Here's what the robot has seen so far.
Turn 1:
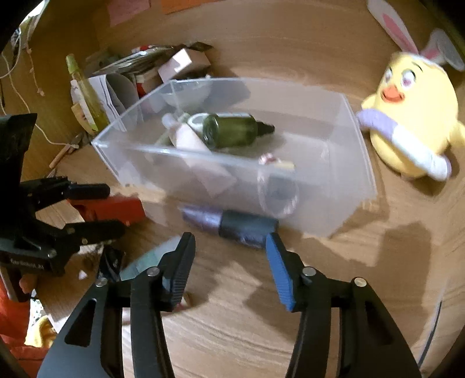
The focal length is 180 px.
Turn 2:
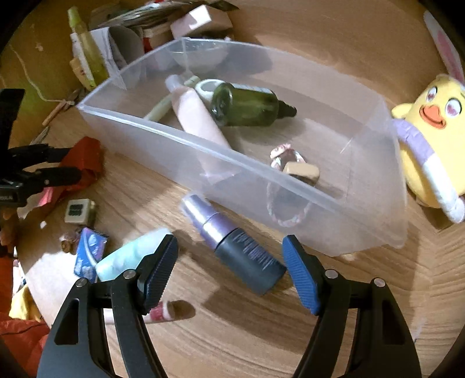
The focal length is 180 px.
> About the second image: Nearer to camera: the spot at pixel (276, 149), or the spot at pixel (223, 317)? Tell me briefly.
The spot at pixel (223, 317) is in front.
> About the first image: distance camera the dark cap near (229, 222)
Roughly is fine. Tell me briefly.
About 5 inches.
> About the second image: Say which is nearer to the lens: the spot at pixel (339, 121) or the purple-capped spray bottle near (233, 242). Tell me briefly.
The purple-capped spray bottle near (233, 242) is the nearer one.
